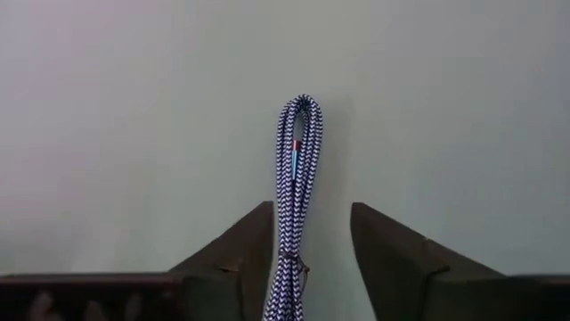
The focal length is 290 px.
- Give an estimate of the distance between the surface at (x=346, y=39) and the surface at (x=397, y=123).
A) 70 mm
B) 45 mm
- A)
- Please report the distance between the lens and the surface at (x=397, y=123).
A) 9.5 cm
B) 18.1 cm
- B)
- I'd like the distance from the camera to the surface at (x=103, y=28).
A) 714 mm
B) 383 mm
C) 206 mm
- C)
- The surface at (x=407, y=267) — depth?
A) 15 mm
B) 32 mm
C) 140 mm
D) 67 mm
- D)
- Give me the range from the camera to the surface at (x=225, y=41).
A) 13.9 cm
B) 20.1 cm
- B)
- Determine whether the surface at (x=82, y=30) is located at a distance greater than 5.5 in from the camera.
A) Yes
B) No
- A)
